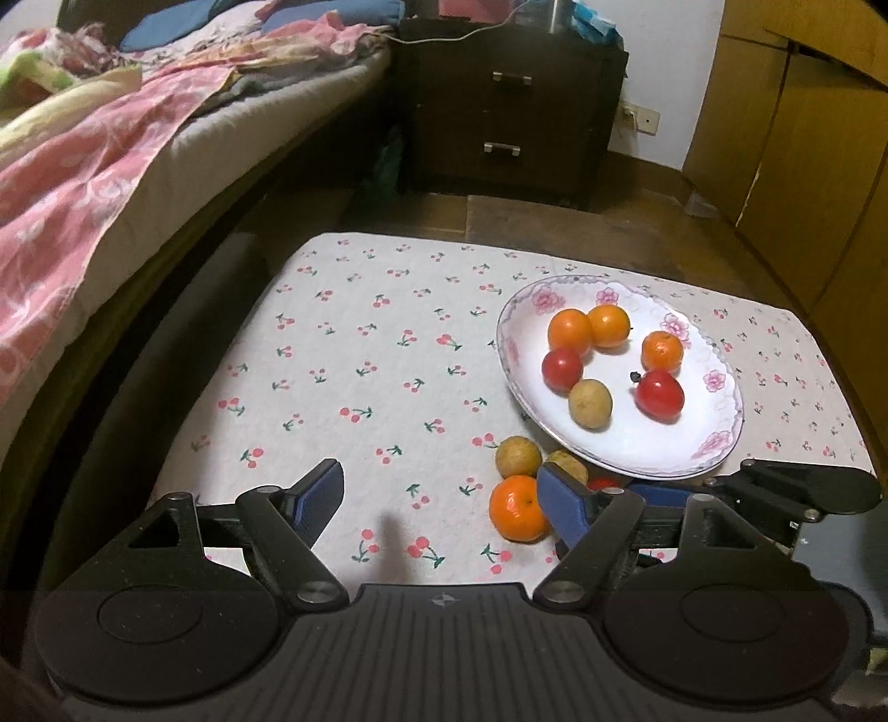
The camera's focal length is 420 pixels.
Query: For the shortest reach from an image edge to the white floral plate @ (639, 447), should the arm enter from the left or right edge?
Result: right
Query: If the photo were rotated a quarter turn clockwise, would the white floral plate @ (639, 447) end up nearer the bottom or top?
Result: bottom
